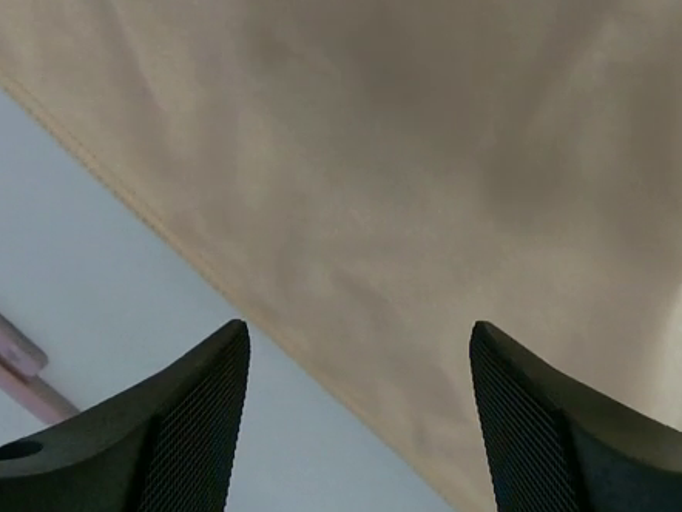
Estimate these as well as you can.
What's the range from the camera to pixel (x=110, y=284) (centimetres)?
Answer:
24.3
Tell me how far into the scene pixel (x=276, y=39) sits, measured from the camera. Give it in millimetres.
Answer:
168
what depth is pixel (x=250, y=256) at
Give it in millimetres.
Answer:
210
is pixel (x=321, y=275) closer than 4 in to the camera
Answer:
no
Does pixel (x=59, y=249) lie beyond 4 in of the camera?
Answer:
yes
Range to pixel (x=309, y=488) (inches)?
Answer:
10.4
